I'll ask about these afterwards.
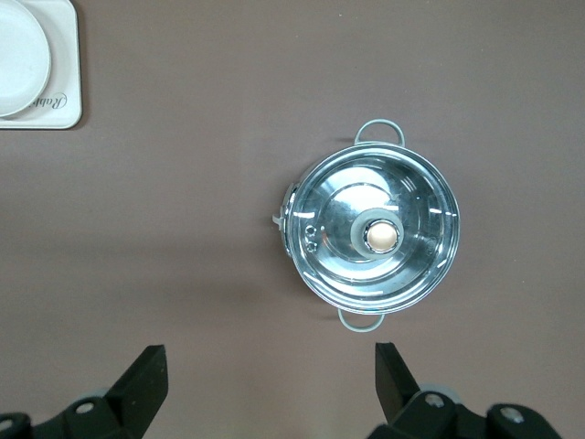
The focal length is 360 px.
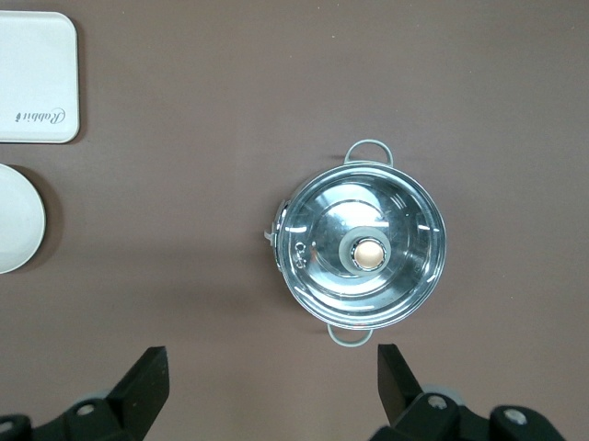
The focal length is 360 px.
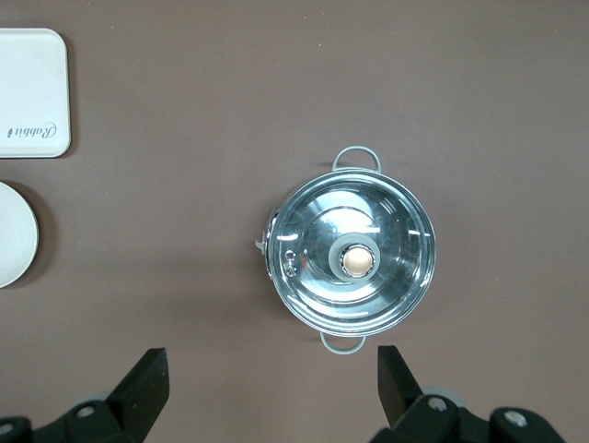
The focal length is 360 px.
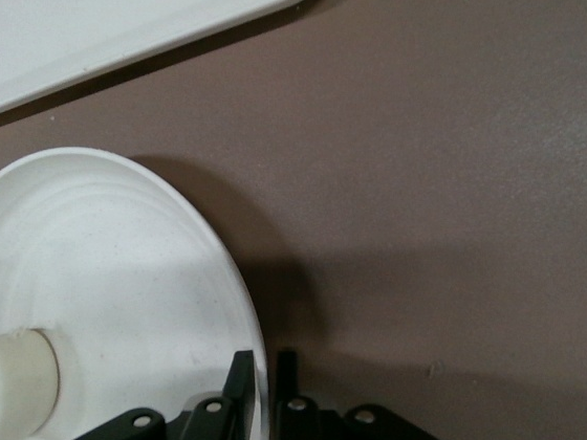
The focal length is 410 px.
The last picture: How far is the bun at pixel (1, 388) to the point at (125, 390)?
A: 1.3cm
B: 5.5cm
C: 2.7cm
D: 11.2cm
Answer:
B
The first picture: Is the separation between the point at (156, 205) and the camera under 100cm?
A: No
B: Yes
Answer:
B
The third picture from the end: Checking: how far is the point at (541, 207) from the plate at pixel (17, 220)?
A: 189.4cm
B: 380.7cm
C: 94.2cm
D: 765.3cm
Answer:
C
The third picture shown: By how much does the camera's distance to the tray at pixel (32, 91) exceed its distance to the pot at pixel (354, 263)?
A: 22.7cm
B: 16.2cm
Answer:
B
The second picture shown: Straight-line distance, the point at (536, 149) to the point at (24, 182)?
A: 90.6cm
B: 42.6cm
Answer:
A
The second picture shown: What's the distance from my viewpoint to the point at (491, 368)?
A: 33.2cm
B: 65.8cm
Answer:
B
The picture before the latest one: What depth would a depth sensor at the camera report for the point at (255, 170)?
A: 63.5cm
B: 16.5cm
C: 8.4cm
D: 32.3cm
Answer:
A
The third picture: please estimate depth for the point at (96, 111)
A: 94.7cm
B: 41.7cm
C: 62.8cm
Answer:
C
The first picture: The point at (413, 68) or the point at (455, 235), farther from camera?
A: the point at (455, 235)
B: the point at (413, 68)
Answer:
B
